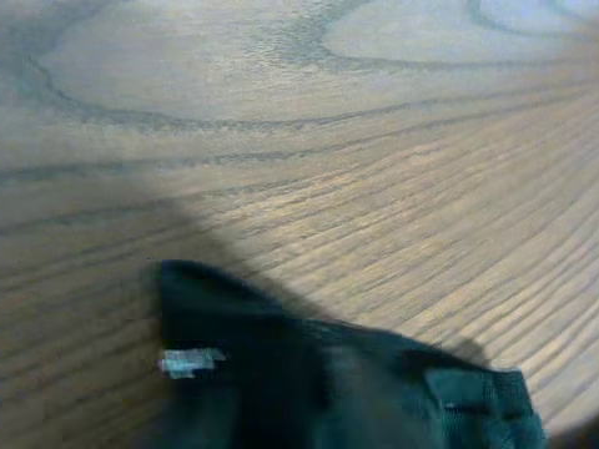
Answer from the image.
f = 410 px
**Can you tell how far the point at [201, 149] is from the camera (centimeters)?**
13.3 centimeters.

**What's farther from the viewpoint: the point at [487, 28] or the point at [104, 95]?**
The point at [487, 28].

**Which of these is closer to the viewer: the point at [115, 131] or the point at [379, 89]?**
The point at [115, 131].

